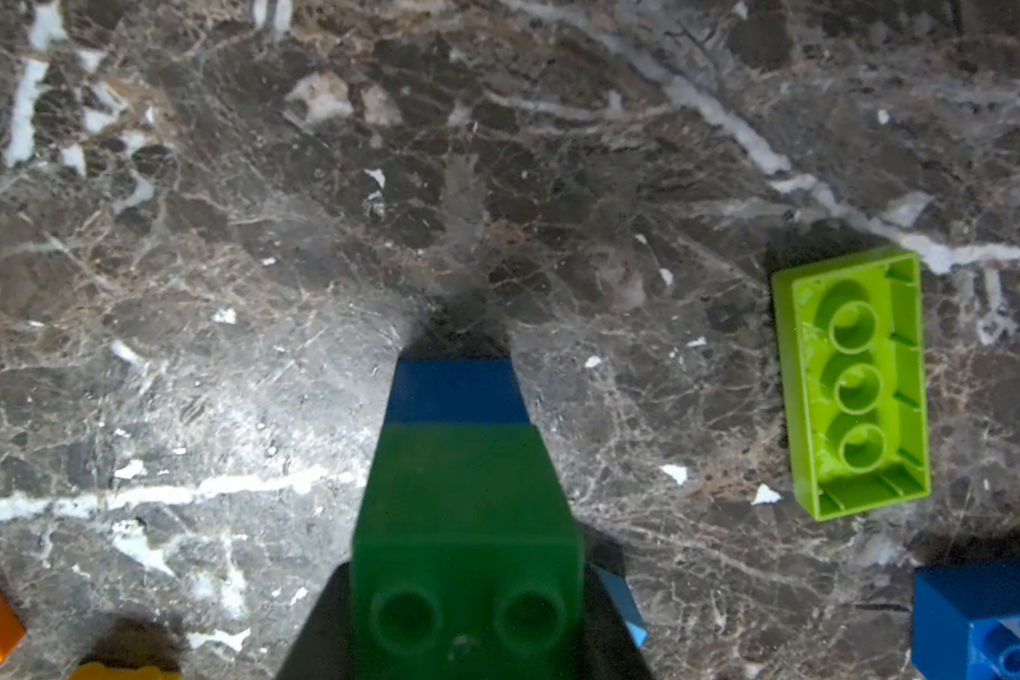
Operator: Give an estimate of the overall length of the green toy block at (847, 305).
Robot: about 7 cm
Operator: Grasp planning: width of the green toy block at (847, 305)?
Robot: about 4 cm
